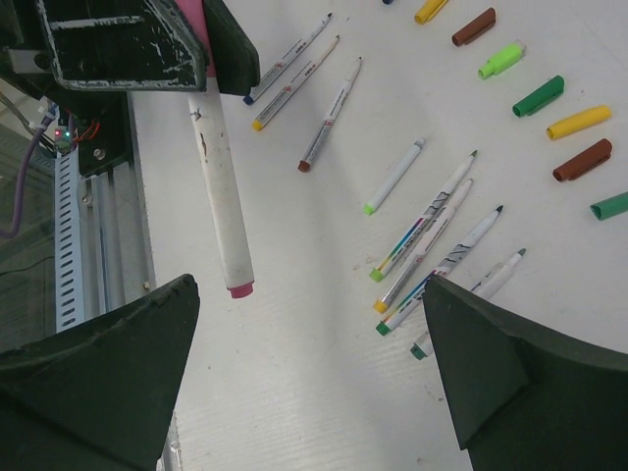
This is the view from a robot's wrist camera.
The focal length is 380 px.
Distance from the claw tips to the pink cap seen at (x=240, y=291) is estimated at 1.5 inches.
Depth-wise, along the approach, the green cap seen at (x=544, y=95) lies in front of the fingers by 7.9 inches.
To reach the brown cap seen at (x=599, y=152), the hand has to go right.
